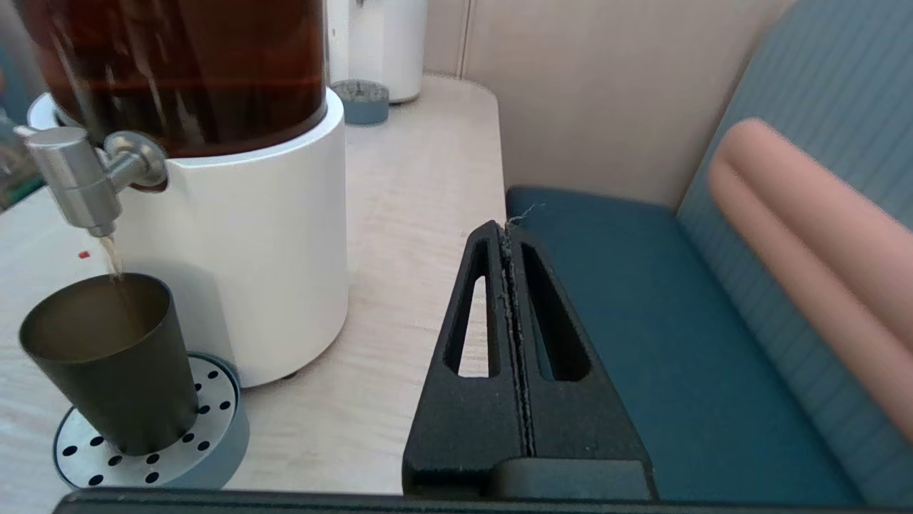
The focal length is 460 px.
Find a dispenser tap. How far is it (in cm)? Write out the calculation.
Position in the image: (79, 179)
Endpoints: (51, 190), (150, 138)
Apparent size = sqrt((150 - 51)^2 + (190 - 138)^2) = 112 px
Actual size: about 5.9 cm
Depth = focal length * actual size / apparent size = 460 * 5.9 / 112 = 24.2 cm
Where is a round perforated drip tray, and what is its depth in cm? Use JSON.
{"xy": [213, 420], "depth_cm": 34.5}
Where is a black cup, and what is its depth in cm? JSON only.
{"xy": [115, 360], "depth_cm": 25.4}
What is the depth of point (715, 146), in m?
1.19
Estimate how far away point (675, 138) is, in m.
1.26
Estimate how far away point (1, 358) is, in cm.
42.6
